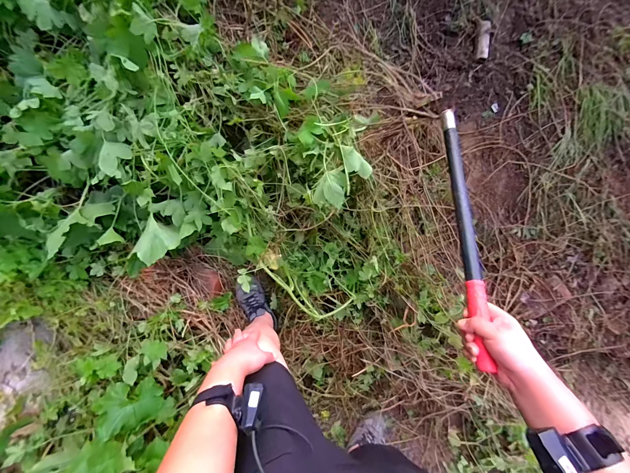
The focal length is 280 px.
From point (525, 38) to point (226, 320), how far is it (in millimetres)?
1664

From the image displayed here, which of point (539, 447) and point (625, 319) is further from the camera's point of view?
point (625, 319)

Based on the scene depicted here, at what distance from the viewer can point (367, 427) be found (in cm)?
110.8

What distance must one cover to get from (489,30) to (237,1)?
101.1cm

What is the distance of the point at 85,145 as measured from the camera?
87.3 centimetres

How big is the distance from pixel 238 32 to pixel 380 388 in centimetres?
136.9

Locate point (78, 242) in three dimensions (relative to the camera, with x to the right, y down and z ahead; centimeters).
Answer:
(-86.5, 2.0, 101.5)

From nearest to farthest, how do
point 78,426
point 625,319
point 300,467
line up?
point 300,467, point 78,426, point 625,319

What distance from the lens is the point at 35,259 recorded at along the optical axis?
3.020ft

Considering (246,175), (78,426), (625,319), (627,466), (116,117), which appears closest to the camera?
(627,466)

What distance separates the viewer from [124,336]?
1049mm

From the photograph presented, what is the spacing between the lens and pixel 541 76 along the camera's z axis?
111.0 cm

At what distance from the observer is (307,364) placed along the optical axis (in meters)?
1.095

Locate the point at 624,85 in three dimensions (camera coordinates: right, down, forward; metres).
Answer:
(1.241, -0.605, 1.111)

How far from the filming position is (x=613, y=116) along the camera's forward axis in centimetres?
111.5

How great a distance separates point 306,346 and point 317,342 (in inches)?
1.71

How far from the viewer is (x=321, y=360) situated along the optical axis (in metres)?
1.100

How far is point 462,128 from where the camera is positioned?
113.2 centimetres

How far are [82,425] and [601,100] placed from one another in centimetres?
235.1

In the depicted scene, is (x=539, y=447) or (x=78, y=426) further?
(x=78, y=426)

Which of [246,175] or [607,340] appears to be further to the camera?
[607,340]

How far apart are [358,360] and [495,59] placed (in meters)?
1.367

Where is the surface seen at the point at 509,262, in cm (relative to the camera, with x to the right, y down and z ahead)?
(80.5, 10.7, 114.6)
